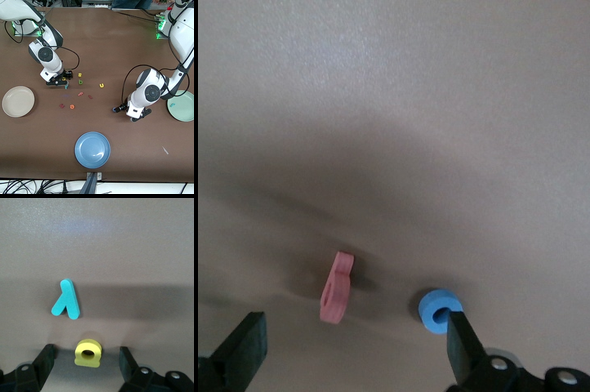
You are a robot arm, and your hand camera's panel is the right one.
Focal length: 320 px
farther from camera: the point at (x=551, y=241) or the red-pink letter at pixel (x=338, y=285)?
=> The point at (x=551, y=241)
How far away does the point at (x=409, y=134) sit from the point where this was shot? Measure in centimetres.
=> 15.4 cm
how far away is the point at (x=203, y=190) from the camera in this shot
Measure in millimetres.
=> 143 mm
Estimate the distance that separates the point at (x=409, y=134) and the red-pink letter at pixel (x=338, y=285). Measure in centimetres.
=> 7.9 cm
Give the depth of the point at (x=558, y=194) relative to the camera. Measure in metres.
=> 0.178 m
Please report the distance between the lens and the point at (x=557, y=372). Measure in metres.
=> 0.100 m
